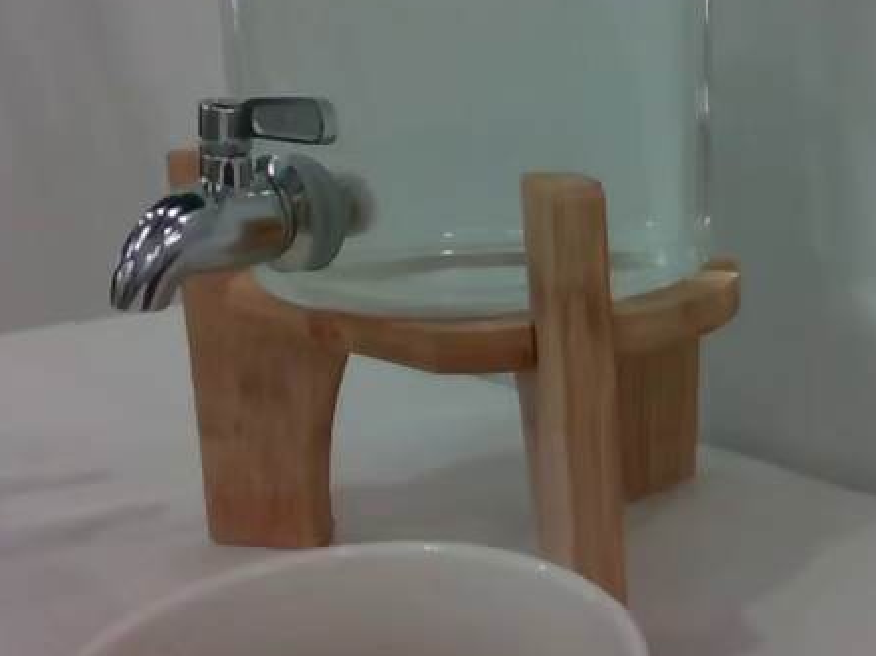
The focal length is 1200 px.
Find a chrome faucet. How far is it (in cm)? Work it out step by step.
Pixel: (276, 211)
Edge pixels: (201, 104), (243, 265)
Span in the image = √((243 − 201)² + (265 − 104)²) = 166 px
Real span ≈ 4.3 cm
Depth = focal length × real span ÷ span in the image = 1200 × 4.3 ÷ 166 = 31.1 cm
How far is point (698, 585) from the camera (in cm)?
40.0
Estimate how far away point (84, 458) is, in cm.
53.3
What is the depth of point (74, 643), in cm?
36.9
